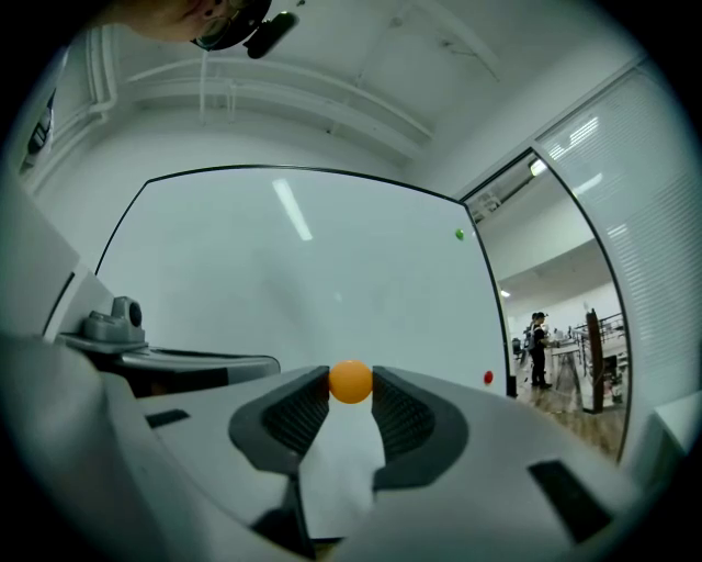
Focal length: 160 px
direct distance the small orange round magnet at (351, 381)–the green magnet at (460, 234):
51 centimeters
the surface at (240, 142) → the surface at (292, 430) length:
183 centimeters
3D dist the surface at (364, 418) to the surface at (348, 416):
3 centimeters
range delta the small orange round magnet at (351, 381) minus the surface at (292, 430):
4 centimeters
